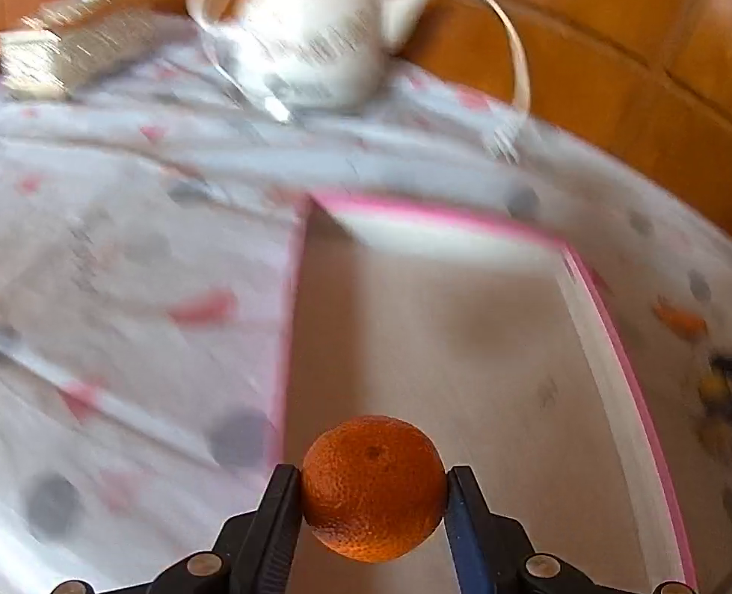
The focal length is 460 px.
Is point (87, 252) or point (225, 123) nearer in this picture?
point (87, 252)

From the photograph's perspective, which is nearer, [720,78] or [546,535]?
[546,535]

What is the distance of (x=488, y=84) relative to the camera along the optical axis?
1.592 feet

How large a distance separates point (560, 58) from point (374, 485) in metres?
0.510

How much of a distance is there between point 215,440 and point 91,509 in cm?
6.4

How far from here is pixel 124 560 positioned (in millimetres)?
138

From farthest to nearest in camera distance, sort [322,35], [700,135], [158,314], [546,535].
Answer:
[700,135], [322,35], [158,314], [546,535]

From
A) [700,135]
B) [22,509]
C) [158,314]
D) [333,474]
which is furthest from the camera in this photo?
[700,135]

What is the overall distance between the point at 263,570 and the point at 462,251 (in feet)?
0.839

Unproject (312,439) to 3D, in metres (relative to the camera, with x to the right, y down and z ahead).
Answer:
(-0.023, 0.061, 0.190)

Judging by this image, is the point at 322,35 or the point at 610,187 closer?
the point at 322,35

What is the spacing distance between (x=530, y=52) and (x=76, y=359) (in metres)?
0.513

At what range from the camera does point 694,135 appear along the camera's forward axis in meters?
0.420

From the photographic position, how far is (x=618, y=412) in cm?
22.5

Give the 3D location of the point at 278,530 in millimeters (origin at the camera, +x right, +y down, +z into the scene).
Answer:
(-17, 45, 79)

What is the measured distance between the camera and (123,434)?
0.174 m

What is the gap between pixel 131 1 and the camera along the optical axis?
41.3cm

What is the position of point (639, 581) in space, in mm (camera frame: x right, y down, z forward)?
(137, 136, 165)

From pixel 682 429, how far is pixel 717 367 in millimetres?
84

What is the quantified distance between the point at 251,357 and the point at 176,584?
0.161 metres

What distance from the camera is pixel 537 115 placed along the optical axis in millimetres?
488

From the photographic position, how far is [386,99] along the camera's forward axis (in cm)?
48.1

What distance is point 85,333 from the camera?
0.206 m
